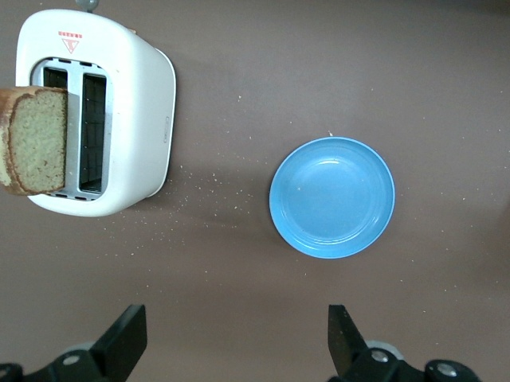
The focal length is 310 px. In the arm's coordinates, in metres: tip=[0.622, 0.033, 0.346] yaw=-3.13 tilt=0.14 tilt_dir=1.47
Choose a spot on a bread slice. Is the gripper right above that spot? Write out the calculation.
Bread slice: at (33, 111)
Where the gripper would land: (254, 183)
Offset right in the picture ≈ -0.201 m
Offset up in the picture ≈ 0.113 m
Picture right, in the arm's axes = (cos(yaw), sin(yaw)) = (cos(-3.13), sin(-3.13)) = (-1.000, -0.012)
Picture up, in the arm's axes = (-sin(yaw), cos(yaw)) = (0.012, -1.000)
Move = offset right × picture right + offset up × picture up = -0.201 × (-1.000, -0.012) + 0.113 × (0.012, -1.000) = (0.202, -0.111) m
Target = tip + move = (0.622, 0.033) + (0.202, -0.111) = (0.824, -0.078) m
Length of the move = √(0.202² + (-0.111)²) = 0.230 m
Lined up (within 0.02 m)? 0.230 ≥ 0.02, so no
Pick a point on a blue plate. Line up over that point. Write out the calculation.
Blue plate: at (331, 195)
Where the gripper would land: (254, 183)
Offset right in the picture ≈ 0.127 m
Offset up in the picture ≈ -0.021 m
Picture right, in the arm's axes = (cos(yaw), sin(yaw)) = (cos(-3.13), sin(-3.13)) = (-1.000, -0.012)
Picture up, in the arm's axes = (-sin(yaw), cos(yaw)) = (0.012, -1.000)
Move = offset right × picture right + offset up × picture up = 0.127 × (-1.000, -0.012) + (-0.021) × (0.012, -1.000) = (-0.127, 0.019) m
Target = tip + move = (0.622, 0.033) + (-0.127, 0.019) = (0.495, 0.052) m
Length of the move = √((-0.127)² + 0.019²) = 0.128 m
Already lined up (within 0.02 m)? 0.128 ≥ 0.02, so no
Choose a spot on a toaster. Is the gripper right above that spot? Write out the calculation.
Toaster: at (117, 79)
Where the gripper would land: (254, 183)
Offset right in the picture ≈ -0.135 m
Offset up in the picture ≈ 0.146 m
Picture right, in the arm's axes = (cos(yaw), sin(yaw)) = (cos(-3.13), sin(-3.13)) = (-1.000, -0.012)
Picture up, in the arm's axes = (-sin(yaw), cos(yaw)) = (0.012, -1.000)
Move = offset right × picture right + offset up × picture up = -0.135 × (-1.000, -0.012) + 0.146 × (0.012, -1.000) = (0.137, -0.144) m
Target = tip + move = (0.622, 0.033) + (0.137, -0.144) = (0.759, -0.111) m
Length of the move = √(0.137² + (-0.144)²) = 0.199 m
Lined up (within 0.02 m)? 0.199 ≥ 0.02, so no
